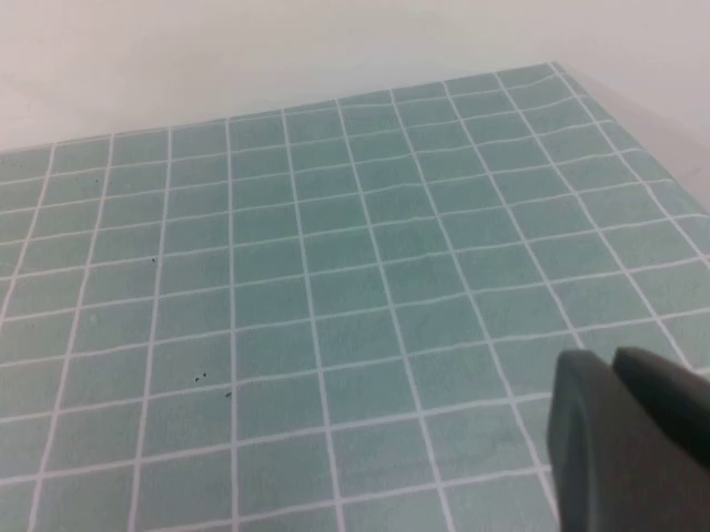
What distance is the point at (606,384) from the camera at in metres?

Judging by eye, the point at (606,384) is 0.098m from the camera.

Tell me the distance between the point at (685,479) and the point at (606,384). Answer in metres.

Between the point at (685,479) and the point at (606,384), the distance is 0.026m.

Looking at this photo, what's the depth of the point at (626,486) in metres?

Relative to the camera, the point at (626,486) sits at a depth of 0.071m.

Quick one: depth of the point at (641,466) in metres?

The point at (641,466) sits 0.076m from the camera.

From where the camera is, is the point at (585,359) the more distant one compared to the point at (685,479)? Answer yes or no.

Yes.

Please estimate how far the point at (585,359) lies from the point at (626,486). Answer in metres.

As the crow flies, the point at (585,359) to the point at (626,486) is 0.041m.

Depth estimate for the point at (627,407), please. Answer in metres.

The camera depth at the point at (627,407) is 0.091m.

